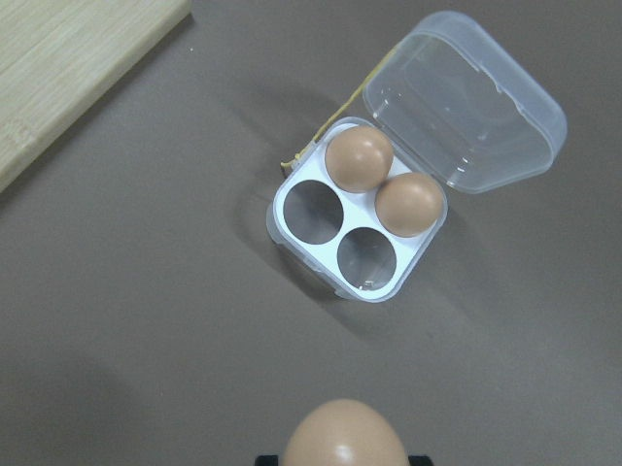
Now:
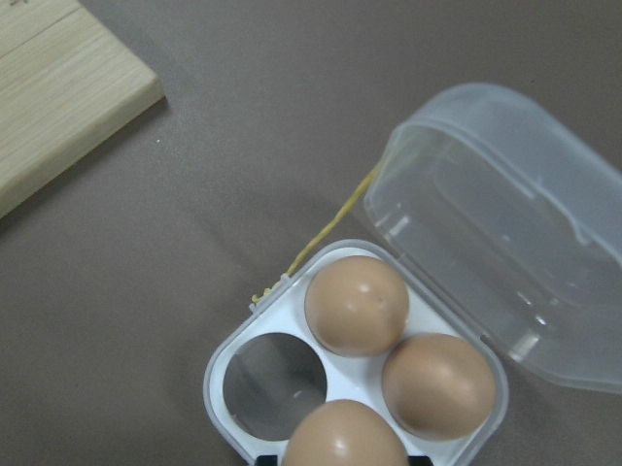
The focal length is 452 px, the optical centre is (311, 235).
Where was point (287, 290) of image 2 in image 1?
[314, 151]
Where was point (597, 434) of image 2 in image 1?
[492, 238]
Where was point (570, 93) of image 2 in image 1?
[476, 18]
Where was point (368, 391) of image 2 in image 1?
[368, 212]
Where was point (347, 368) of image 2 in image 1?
[354, 199]
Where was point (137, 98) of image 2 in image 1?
[176, 14]
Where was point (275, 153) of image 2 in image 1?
[280, 60]
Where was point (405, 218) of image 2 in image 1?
[386, 101]
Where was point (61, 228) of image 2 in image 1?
[132, 117]
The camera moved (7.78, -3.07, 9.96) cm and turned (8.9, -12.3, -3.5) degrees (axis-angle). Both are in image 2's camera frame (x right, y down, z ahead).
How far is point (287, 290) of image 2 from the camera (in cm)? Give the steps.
In image 1: (314, 151)
Lens distortion: small
Corrected for the turn = (314, 151) rotated by (-8.9, 12.3, 3.5) degrees = (415, 224)
Shift in x = 415 − 287 = 128 px
Pixels from centre = 415 − 311 = 104 px
Depth = (focal length × move right − pixels from centre × move ahead) / shift = (452 × 7.78 − 104 × 9.96) / 128 = (3516.56 − 1035.84) / 128 = 2480.72 / 128 = 19.4 cm
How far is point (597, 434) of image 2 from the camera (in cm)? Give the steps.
In image 1: (492, 238)
Lens distortion: small
Corrected for the turn = (492, 238) rotated by (-8.9, 12.3, 3.5) degrees = (619, 330)
Shift in y = 330 − 434 = -104 px
Pixels from centre = 330 − 235 = 95 px
Depth = (focal length × move down − pixels from centre × move ahead) / shift = (452 × (-3.07) − 95 × 9.96) / (-104) = (-1387.64 − 946.2) / (-104) = -2333.84 / (-104) = 22.4 cm
